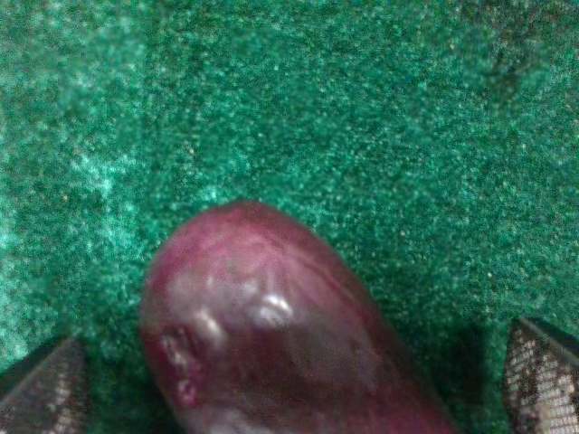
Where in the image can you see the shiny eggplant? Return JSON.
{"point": [263, 326]}
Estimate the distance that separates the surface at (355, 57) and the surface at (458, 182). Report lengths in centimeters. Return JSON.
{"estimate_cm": 4}
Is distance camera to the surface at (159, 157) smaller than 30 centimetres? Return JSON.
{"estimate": true}
